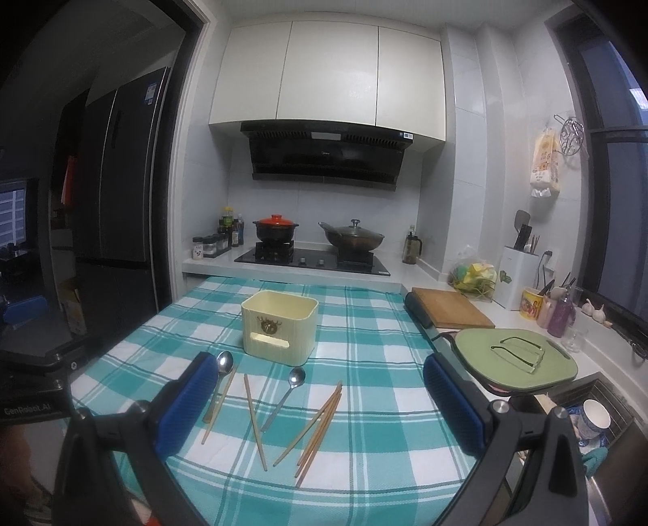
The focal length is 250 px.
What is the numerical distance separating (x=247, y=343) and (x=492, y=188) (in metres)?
1.19

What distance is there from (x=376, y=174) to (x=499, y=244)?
2.617 feet

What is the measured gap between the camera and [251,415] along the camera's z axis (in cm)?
38.0

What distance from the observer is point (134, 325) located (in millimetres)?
1122

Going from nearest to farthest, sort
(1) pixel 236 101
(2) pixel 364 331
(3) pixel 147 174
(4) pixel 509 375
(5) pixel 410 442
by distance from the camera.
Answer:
1. (5) pixel 410 442
2. (4) pixel 509 375
3. (2) pixel 364 331
4. (3) pixel 147 174
5. (1) pixel 236 101

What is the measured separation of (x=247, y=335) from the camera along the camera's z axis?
21.84 inches

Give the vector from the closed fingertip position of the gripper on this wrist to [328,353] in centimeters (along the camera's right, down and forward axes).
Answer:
(2.2, 14.8, 47.7)

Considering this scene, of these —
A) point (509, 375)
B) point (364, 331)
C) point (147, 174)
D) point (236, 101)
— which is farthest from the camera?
point (236, 101)

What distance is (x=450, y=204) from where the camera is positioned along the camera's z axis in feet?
3.35

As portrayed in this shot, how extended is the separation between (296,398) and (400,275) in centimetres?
88.0

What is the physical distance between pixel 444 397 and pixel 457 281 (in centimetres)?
107.9

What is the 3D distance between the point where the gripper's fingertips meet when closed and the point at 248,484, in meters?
0.29

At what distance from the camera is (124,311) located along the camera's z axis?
1.10 m

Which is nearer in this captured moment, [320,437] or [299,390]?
[320,437]

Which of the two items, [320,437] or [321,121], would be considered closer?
[320,437]

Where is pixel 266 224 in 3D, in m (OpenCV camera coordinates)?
(-0.273, -0.284, 1.237)

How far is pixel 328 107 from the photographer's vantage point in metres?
1.01

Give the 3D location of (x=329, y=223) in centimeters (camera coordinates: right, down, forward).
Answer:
(6.6, -36.2, 155.5)

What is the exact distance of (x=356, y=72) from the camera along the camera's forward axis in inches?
36.98

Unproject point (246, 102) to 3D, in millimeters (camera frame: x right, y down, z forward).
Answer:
(-379, -920, 1011)

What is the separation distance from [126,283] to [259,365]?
105.9 cm

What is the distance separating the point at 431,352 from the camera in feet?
2.06

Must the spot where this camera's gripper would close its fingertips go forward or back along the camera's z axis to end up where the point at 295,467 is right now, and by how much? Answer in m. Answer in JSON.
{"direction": "forward", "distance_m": 0.161}

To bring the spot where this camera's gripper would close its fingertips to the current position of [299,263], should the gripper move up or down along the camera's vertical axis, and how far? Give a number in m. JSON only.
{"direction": "up", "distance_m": 0.115}

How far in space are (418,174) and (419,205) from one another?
0.21 m

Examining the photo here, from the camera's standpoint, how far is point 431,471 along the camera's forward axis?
0.27m

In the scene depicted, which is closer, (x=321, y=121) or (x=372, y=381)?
(x=372, y=381)
